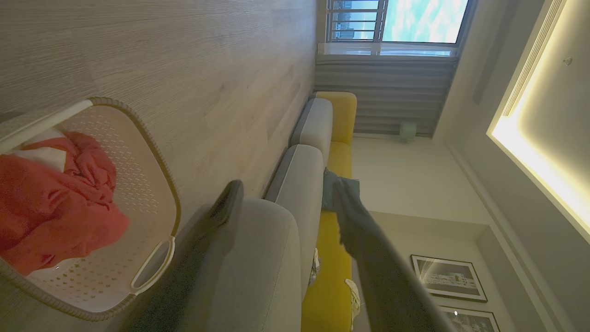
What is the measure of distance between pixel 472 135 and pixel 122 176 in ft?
13.593

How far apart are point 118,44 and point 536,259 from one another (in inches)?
132.08

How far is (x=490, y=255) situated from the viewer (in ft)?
7.627

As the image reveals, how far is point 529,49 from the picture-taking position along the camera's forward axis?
7.060ft

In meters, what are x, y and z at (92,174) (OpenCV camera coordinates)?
(-0.318, 0.026, 0.350)

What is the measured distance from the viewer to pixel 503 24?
8.909ft

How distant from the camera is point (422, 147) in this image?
3.755 meters

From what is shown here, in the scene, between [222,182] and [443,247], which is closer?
[222,182]

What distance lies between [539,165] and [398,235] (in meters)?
1.592

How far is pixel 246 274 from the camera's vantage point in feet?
1.818

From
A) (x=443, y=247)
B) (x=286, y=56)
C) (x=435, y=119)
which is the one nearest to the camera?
(x=286, y=56)

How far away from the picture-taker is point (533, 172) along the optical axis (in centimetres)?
209.0

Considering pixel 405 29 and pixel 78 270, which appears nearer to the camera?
pixel 78 270

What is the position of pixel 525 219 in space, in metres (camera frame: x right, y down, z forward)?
(2.419, 0.633, 2.219)

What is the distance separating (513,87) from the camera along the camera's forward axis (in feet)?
7.790

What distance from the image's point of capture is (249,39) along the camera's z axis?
1.060m

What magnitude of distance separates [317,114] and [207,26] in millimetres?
1810

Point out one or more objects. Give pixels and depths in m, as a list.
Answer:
- yellow-backed sofa [332, 276]: 1.538 m
- basket [170, 193]: 0.428 m
